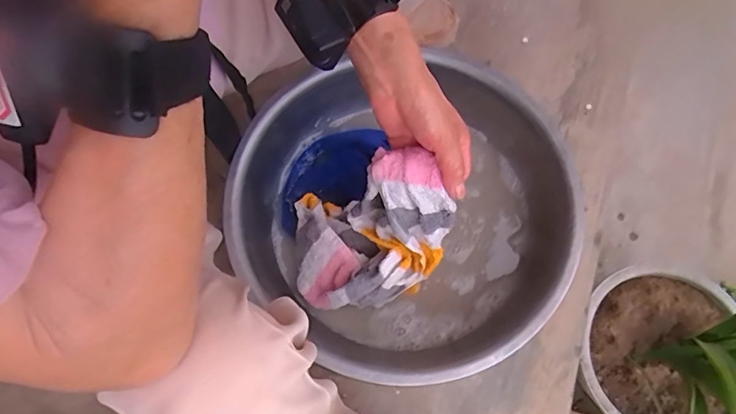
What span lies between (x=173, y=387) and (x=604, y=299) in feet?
2.248

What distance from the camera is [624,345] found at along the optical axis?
0.742 metres

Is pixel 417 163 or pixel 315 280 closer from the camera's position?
pixel 417 163

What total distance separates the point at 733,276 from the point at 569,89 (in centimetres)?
75.0

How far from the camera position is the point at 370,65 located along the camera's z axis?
1.290ft

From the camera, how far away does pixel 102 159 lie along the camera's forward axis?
0.171 m

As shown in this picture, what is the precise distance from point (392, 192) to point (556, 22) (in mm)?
626

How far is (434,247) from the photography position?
47.4 cm

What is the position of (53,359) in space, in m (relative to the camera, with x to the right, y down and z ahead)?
(-0.126, 0.061, 0.194)

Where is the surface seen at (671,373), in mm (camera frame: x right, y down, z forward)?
(450, 246, 719)

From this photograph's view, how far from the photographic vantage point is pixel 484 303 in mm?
541

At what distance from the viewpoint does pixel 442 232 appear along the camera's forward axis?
1.556ft

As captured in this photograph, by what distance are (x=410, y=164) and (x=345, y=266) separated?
0.148 metres

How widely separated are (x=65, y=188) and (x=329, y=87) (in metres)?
0.425

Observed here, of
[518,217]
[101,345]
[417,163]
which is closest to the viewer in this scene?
[101,345]

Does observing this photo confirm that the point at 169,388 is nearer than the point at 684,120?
Yes

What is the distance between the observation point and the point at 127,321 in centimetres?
19.6

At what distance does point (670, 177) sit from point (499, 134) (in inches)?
23.15

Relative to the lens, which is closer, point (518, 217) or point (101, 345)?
point (101, 345)

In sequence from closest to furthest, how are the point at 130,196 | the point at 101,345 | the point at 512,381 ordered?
the point at 130,196
the point at 101,345
the point at 512,381

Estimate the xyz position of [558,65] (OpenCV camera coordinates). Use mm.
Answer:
(330, -244, 840)

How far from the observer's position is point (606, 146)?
2.672 ft

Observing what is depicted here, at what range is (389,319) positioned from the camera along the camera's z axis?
0.533 metres
